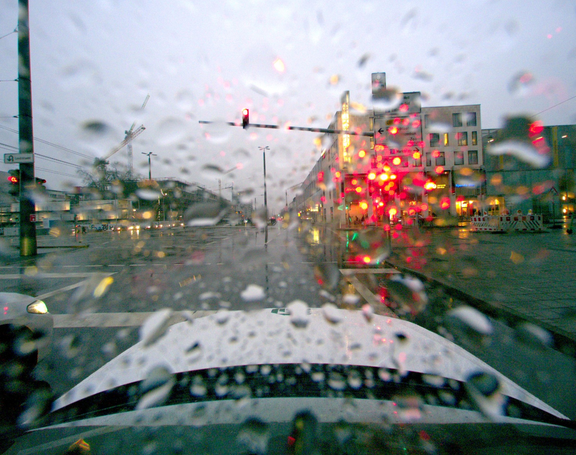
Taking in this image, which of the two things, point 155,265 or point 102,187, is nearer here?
point 155,265

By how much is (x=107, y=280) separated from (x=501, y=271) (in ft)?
31.8

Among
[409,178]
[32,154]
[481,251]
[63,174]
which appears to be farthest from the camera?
[409,178]

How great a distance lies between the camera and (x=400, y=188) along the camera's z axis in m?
44.4

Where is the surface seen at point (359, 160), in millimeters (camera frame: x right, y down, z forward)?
(3211, -2992, 10786)

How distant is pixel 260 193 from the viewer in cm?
3963

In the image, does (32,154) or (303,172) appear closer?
(32,154)

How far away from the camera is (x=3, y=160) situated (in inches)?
384

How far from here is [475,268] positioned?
248 inches

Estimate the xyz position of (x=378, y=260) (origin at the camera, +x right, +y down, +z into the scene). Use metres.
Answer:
(3.06, 1.10, 8.24)

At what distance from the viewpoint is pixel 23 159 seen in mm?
9906

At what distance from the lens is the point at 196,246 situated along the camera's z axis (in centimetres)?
1292

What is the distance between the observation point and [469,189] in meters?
47.2

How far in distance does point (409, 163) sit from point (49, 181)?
1889 inches

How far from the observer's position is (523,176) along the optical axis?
46645 millimetres

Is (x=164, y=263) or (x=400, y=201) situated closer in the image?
(x=164, y=263)

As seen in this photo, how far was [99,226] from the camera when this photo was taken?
212 feet

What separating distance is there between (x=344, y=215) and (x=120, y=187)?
2836 inches

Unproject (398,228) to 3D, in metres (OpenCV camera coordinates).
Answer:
(10.69, 0.05, 23.53)

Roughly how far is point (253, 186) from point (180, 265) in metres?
32.4

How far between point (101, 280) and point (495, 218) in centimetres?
2210

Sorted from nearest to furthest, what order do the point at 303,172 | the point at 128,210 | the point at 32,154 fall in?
1. the point at 32,154
2. the point at 303,172
3. the point at 128,210

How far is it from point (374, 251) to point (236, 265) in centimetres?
590
